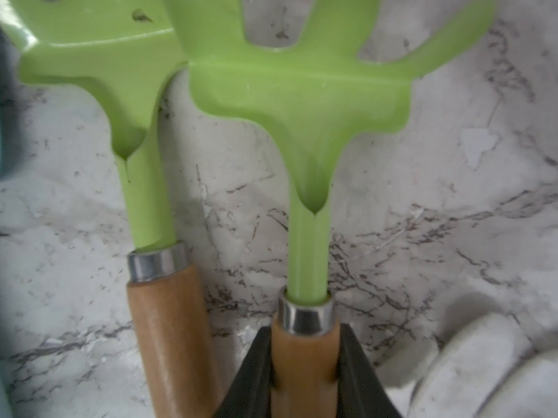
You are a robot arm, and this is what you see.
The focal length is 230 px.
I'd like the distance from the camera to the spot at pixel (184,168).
9.4 centimetres
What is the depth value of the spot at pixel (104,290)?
10.3 centimetres
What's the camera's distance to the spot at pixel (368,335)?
9.9 centimetres
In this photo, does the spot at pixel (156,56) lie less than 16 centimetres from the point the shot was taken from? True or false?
true
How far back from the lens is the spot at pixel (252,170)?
9.3 centimetres
